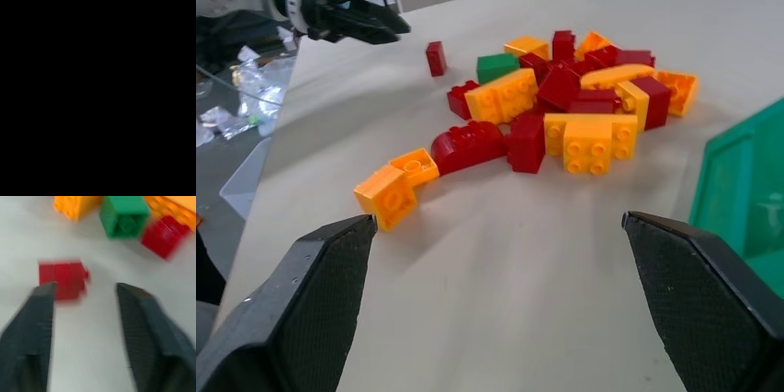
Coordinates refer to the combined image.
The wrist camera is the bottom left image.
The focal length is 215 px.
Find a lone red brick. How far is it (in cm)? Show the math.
Pixel: (63, 278)
Endpoints: (63, 261), (65, 301)
Size in pixels = √((65 - 63)² + (301 - 261)²) = 40 px
Actual size ≈ 2.9 cm
Depth = focal length × actual size / size in pixels = 215 × 2.9 / 40 = 15.6 cm
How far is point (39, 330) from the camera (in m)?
0.069
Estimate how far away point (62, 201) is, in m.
0.213
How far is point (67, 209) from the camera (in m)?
0.214
